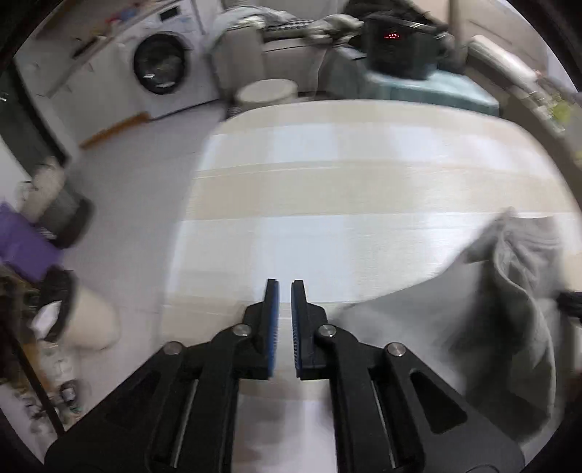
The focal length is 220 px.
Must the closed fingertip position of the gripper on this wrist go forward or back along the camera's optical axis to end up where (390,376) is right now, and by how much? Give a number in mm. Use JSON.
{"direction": "back", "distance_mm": 78}

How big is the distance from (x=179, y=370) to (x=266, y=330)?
0.037 metres

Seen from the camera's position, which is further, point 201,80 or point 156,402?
point 201,80

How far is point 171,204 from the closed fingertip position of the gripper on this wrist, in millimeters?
1074

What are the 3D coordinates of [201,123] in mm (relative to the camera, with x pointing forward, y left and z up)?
(1445, 619, 790)

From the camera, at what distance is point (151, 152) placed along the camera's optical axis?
135.8cm

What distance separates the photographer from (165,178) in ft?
3.812

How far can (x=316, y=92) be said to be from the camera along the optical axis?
1.255 meters

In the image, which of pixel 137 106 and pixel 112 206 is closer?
pixel 112 206

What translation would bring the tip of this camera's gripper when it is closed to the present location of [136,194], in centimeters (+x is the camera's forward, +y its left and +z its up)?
(100.2, 90.5, 25.3)

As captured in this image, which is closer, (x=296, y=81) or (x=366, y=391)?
(x=366, y=391)

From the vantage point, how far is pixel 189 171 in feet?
3.776

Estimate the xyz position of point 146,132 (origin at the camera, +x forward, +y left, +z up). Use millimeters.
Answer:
(1579, 1233, 869)

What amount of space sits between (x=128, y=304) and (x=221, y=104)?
1581 millimetres

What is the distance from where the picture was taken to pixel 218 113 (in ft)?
4.850

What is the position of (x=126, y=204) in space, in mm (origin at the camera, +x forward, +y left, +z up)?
(1098, 953, 155)

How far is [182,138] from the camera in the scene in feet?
4.509

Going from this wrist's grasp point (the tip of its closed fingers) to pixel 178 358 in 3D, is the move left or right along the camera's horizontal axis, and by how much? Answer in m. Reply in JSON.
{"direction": "left", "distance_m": 0.035}

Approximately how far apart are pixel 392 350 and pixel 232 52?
59.89 inches

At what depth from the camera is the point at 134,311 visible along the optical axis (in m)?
0.711

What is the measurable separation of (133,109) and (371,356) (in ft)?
7.821

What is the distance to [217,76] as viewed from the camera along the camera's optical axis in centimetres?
135.5

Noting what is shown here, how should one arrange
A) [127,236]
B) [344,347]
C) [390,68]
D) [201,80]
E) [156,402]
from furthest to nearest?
[201,80], [127,236], [390,68], [344,347], [156,402]

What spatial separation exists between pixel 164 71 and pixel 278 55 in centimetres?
92.5

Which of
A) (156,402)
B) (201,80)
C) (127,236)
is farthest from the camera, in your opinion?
(201,80)

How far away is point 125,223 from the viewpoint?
1.007 meters

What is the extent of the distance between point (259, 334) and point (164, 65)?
76.59 inches
